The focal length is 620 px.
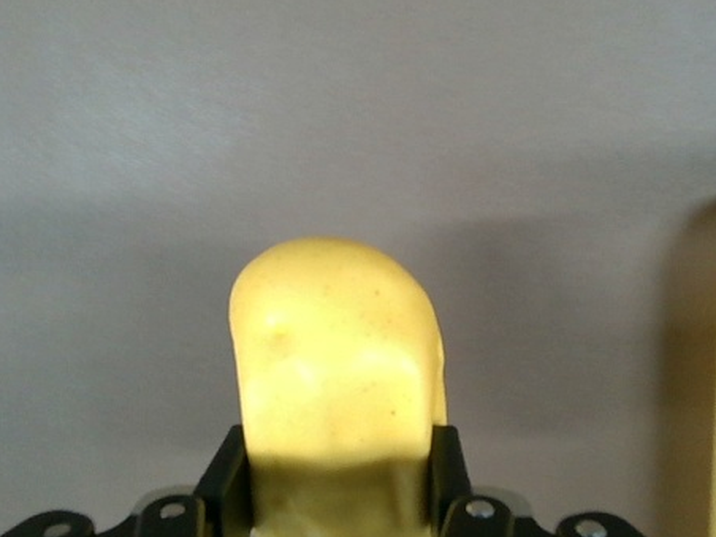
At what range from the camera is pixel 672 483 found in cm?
25.7

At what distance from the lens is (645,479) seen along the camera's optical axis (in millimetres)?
258

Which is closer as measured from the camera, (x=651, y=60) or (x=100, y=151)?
(x=651, y=60)

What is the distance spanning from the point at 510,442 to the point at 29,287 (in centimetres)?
22.6

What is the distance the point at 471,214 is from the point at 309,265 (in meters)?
0.12

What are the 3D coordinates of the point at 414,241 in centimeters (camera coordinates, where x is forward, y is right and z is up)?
(25.5, 2.4, 1.1)

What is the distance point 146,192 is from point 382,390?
0.17m

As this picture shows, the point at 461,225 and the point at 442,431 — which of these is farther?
the point at 461,225

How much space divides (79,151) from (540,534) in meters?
0.24

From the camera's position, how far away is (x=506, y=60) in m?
0.24

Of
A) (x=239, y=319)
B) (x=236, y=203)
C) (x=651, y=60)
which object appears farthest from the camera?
(x=236, y=203)

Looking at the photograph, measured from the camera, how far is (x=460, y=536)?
0.11 metres

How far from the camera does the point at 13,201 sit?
0.28 metres

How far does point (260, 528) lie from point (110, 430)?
6.57 inches

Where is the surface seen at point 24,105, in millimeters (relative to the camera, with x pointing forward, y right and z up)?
(268, -144, 71)

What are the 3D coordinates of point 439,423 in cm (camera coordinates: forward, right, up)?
(16.0, 2.1, -4.0)

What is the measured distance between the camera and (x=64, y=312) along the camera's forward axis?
0.28 meters

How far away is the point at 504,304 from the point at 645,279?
0.06m

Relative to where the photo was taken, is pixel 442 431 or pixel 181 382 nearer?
pixel 442 431

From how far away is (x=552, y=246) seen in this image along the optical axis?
0.810ft

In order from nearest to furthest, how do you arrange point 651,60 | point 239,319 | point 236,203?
point 239,319
point 651,60
point 236,203

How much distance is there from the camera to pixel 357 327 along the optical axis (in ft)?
0.47

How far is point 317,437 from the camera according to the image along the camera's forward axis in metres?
0.14
